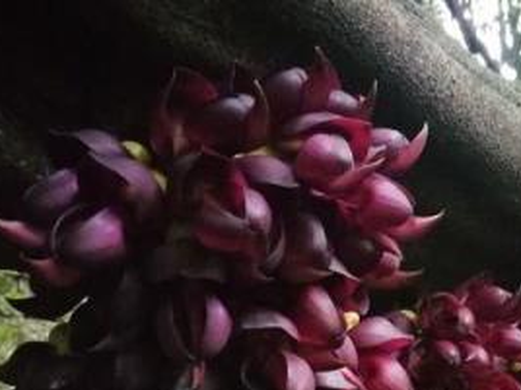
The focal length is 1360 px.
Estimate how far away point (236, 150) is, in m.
0.768
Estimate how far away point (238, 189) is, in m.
0.746
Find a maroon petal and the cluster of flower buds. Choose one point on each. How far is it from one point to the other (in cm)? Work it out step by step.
Maroon petal: pixel (92, 239), depth ≈ 73.9 cm
Cluster of flower buds: pixel (240, 330), depth ≈ 75.4 cm
Difference across the image ≈ 9.2 cm
Depth difference = 75.4 - 73.9 = 1.5 cm
Straight-line distance = √(difference across the image² + depth difference²) = √(9.2² + 1.5²) = 9.3 cm
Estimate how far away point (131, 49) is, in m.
0.827
